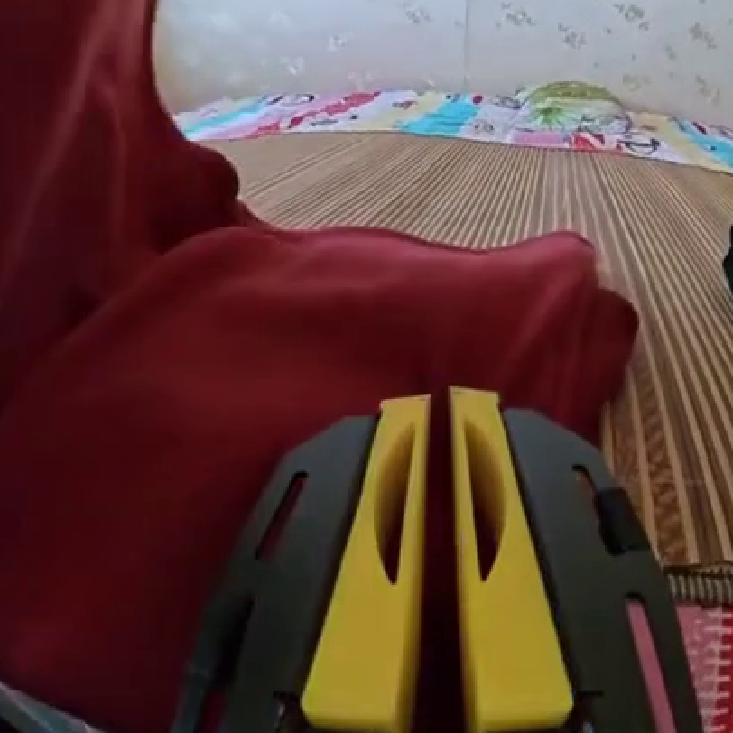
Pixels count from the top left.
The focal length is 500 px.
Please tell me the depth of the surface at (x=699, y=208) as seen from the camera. 548 millimeters.
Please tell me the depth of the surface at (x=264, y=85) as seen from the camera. 1820 millimeters.
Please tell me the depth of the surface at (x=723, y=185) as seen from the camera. 691 millimeters.
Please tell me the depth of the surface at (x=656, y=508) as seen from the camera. 170 millimeters.
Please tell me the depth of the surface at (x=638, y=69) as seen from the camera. 1362 millimeters.
